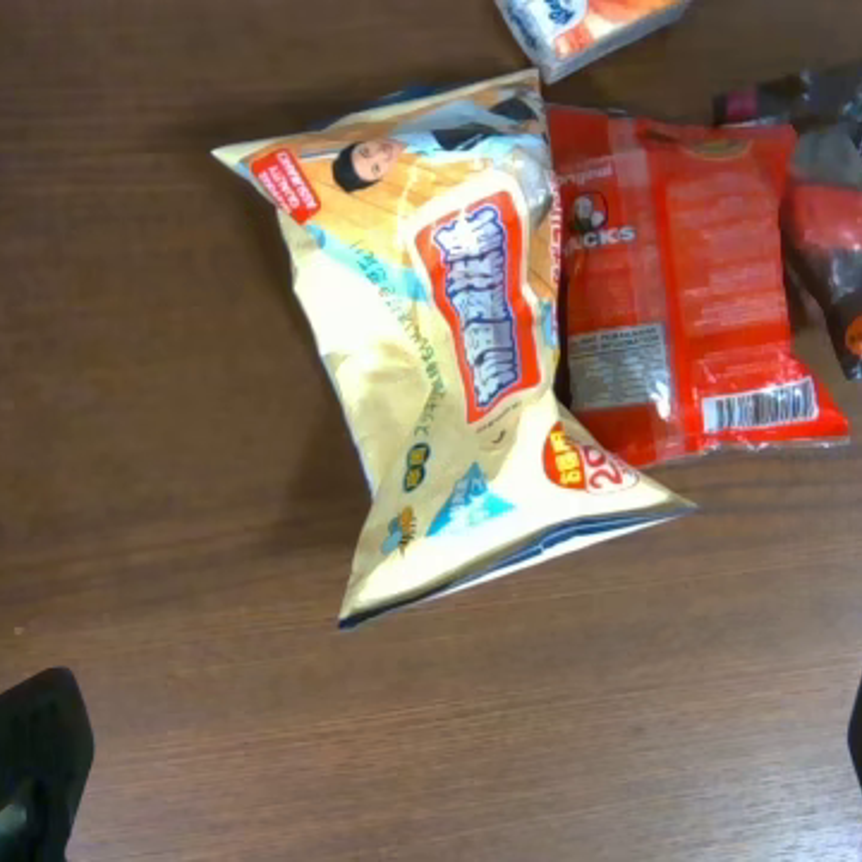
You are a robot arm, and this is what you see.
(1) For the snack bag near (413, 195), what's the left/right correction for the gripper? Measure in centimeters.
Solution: About 2.3cm to the left.
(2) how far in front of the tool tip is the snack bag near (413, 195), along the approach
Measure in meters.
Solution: 0.223m.
